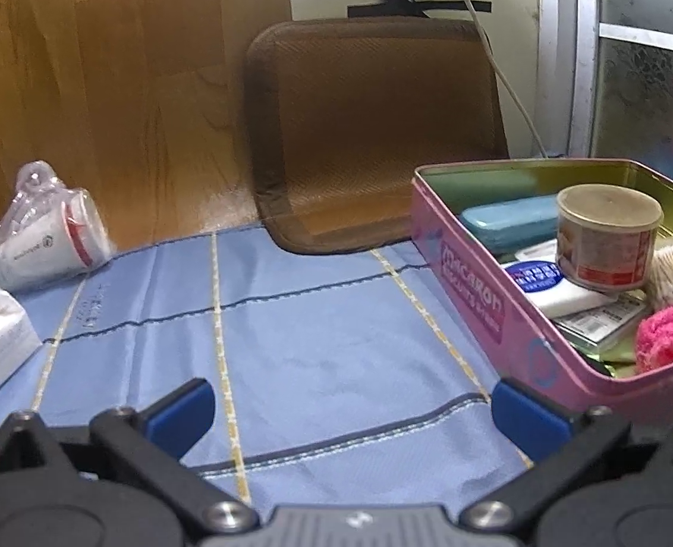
camera to the tan lid at pixel (x=611, y=199) distance pls
Use mm.
~290 mm
Not the pixel distance, the real one: how far is the tan lid at pixel (x=611, y=199) from the brown woven cushion at pixel (x=373, y=133), in mm?
~348 mm
Compute the depth of the brown woven cushion at pixel (x=373, y=133) in camera coordinates. Use mm.
~566 mm
Estimate the true distance between the teal hard case at pixel (x=509, y=219) and the blue oval label at pixel (x=535, y=274). Use mm.
~84 mm
